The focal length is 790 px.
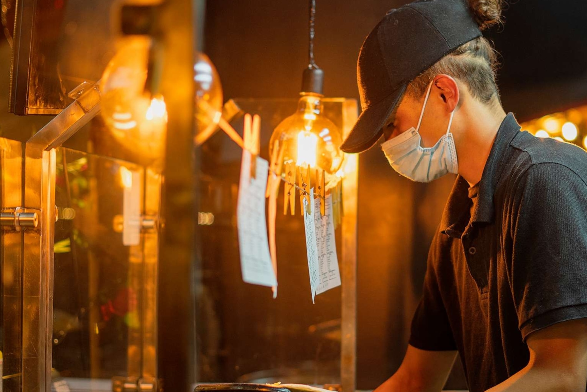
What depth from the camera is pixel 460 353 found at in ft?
6.74

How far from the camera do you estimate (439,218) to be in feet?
10.6

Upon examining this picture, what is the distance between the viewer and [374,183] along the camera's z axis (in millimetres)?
3206

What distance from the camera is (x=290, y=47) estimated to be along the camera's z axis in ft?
10.5

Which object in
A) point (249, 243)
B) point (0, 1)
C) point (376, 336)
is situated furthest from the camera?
point (376, 336)

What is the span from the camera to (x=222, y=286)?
294cm

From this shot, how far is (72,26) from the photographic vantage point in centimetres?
177

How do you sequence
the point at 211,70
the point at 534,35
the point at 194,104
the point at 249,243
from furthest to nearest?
the point at 534,35 → the point at 249,243 → the point at 211,70 → the point at 194,104

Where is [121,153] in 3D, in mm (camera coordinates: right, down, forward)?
(-573, -141, 2716)

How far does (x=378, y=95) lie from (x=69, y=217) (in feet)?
2.84

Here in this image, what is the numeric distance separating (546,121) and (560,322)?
6.21 m

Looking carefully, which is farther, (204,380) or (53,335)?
(204,380)

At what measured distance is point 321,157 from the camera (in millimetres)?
2476

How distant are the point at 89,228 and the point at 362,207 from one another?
1.25 m

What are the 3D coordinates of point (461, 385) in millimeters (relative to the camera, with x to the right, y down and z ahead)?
(689, 778, 3183)

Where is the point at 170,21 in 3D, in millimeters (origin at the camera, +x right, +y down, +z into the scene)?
(-121, -173, 815)

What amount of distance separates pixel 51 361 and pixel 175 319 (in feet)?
4.00

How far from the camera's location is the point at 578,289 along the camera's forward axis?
1468mm

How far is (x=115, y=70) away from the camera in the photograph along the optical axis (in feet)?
5.65

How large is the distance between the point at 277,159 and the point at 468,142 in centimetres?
86

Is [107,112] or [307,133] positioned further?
[307,133]

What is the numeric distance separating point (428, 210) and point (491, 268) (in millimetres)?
1457

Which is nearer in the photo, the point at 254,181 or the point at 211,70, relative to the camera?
the point at 211,70
